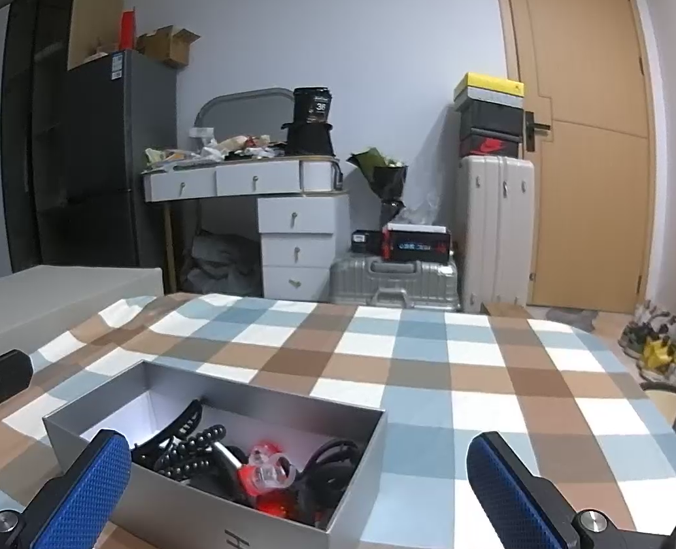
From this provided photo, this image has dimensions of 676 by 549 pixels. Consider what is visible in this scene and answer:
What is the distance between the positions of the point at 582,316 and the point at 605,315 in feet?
0.64

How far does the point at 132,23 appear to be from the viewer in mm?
1870

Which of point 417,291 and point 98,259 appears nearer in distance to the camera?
point 417,291

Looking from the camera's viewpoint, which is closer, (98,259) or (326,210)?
(326,210)

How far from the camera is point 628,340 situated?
4.568 ft

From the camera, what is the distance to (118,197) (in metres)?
1.81

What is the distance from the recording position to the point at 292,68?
1.99 meters

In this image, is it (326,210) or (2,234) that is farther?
(2,234)

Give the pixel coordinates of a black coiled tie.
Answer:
(193, 448)

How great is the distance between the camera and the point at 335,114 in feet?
6.58

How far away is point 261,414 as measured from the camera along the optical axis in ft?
0.78

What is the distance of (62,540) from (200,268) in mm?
2038

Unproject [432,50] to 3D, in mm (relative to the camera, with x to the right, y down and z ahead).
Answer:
(509, -1172, 1834)

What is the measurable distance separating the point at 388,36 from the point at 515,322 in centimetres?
187.0

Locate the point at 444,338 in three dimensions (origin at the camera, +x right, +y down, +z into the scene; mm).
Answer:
(132, 76, 481)

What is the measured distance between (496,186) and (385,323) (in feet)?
3.81

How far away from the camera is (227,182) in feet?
5.59

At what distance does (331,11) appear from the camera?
187.3 cm
